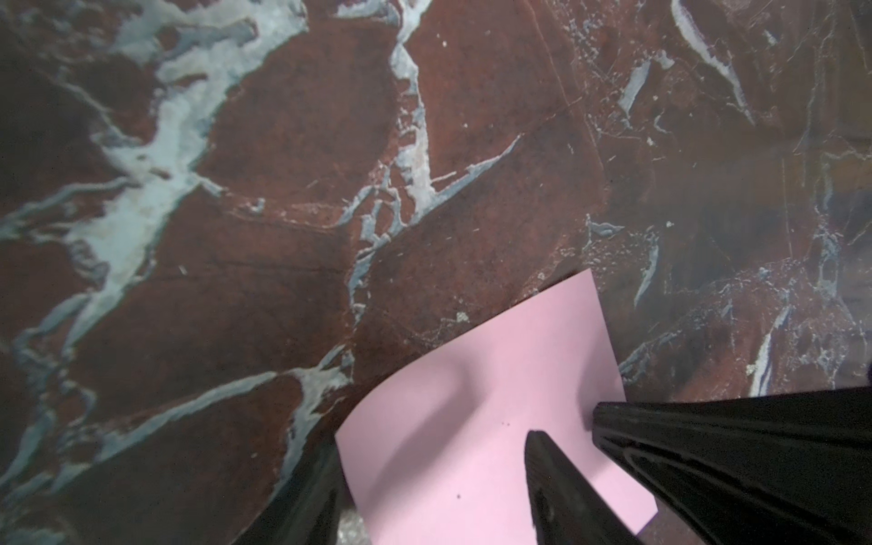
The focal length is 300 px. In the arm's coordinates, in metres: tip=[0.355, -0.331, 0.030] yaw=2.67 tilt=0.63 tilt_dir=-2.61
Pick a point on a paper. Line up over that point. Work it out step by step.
Paper: pixel (431, 438)
Going straight down, the gripper lands at: (421, 424)
Error right in the picture: about 0.004 m
Error up in the picture: about -0.005 m
Picture right, in the arm's axes = (cos(yaw), sin(yaw)) = (cos(2.67), sin(2.67)) = (-0.891, 0.454)
Picture up, in the arm's axes = (-sin(yaw), cos(yaw)) = (-0.454, -0.891)
Move = error right * picture right + error up * picture up = 0.004 * (-0.891, 0.454) + (-0.005) * (-0.454, -0.891) = (-0.001, 0.006) m
New position = tip + move = (0.355, -0.331) + (-0.001, 0.006) = (0.354, -0.325) m
Length of the move = sqrt((-0.001)^2 + 0.006^2) = 0.006 m
Lined up to begin with (within 0.02 m)? 0.006 < 0.02, so yes
